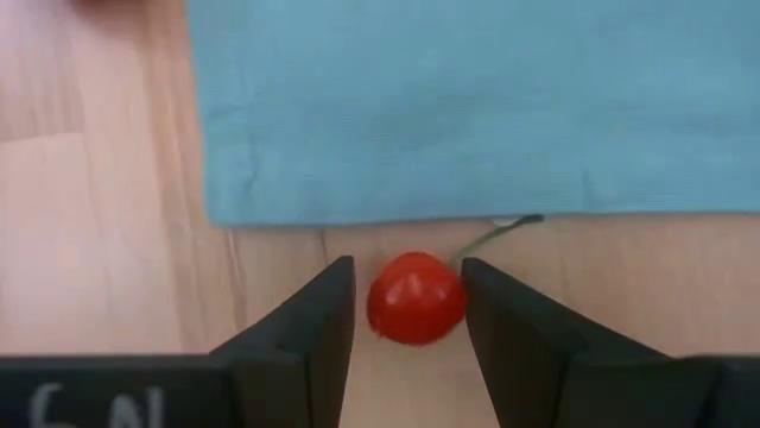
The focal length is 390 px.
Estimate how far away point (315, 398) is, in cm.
6.1
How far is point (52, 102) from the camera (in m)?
0.126
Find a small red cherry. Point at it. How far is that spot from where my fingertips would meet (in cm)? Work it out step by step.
Where the fingertips would meet: at (416, 277), depth: about 10.9 cm
Small red cherry: at (415, 296), depth: about 9.8 cm
Forward = object depth - fingertip depth = 9.8 - 10.9 = -1.1 cm
Right of the fingertips: about -0.1 cm
Down from the fingertips: about 0.3 cm
Distance = sqrt(forward^2 + right^2 + down^2) = sqrt((-1.1)^2 + (-0.1)^2 + 0.3^2) = 1.1 cm
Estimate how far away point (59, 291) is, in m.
0.129
